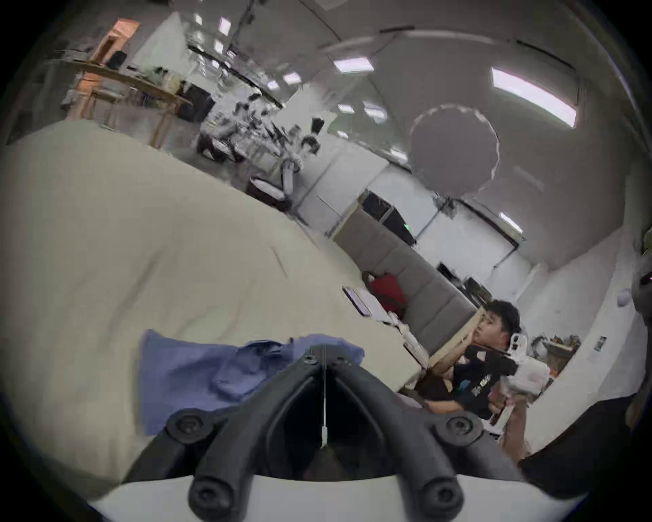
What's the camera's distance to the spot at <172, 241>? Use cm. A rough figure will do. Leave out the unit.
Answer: 34
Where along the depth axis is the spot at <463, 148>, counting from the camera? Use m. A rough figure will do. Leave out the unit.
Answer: 1.09
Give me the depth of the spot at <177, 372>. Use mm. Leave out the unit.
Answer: 165
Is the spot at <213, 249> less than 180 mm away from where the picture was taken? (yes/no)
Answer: no
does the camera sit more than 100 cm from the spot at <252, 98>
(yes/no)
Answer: yes
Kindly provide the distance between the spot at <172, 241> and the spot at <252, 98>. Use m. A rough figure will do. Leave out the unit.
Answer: 3.81
